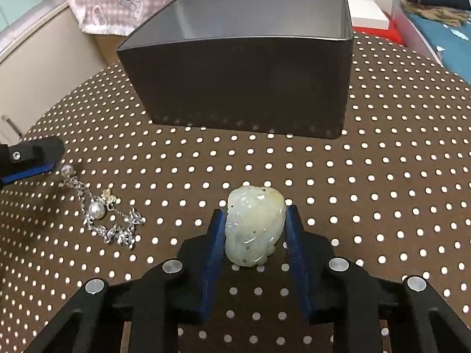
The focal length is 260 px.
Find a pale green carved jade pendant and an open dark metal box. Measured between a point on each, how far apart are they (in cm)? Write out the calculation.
Pale green carved jade pendant: pixel (255, 225), depth ≈ 11.9 cm
Open dark metal box: pixel (245, 77), depth ≈ 13.7 cm
Offset in the image plane ≈ 7.5 cm
Depth offset = 13.7 − 11.9 = 1.8 cm
Distance = √(offset in the image plane² + depth offset²) = √(7.5² + 1.8²) = 7.7 cm
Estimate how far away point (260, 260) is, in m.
0.116
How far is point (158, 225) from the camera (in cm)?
13.8
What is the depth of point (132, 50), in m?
0.137
